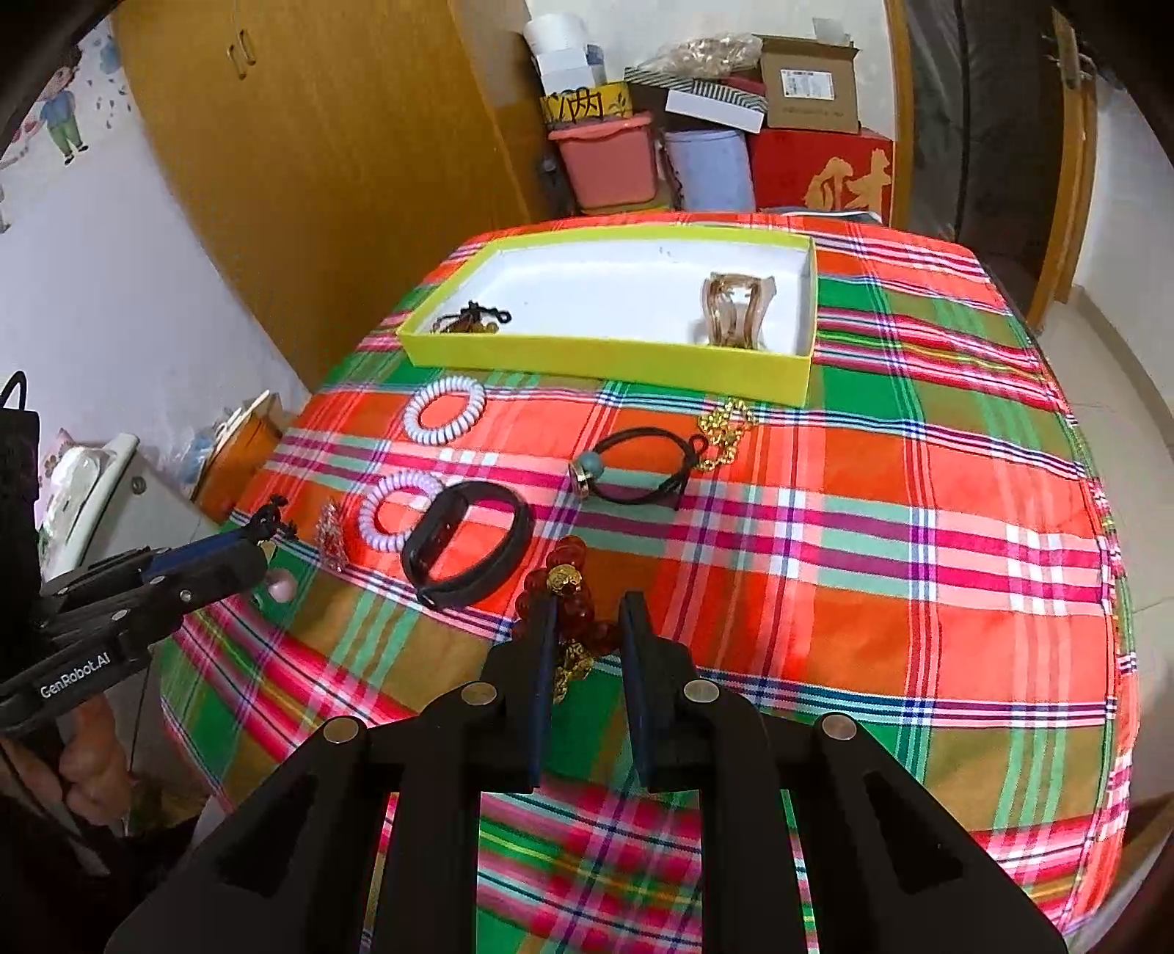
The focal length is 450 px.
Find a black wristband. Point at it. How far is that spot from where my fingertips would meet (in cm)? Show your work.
Where the fingertips would meet: at (588, 617), depth ≈ 12.9 cm
Black wristband: at (438, 525), depth ≈ 20.8 cm
Ahead = object depth − fingertip depth = 20.8 − 12.9 = 7.9 cm
Right of the fingertips ≈ -7.1 cm
Down from the fingertips ≈ -2.1 cm
Distance = √(ahead² + right² + down²) = √(7.9² + (-7.1)² + (-2.1)²) = 10.8 cm
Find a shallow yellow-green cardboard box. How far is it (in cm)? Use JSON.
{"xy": [760, 376], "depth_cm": 20.8}
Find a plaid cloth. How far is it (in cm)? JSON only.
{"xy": [902, 555], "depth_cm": 15.6}
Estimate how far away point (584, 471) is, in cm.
21.3
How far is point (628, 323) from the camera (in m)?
0.284
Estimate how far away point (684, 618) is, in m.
0.167
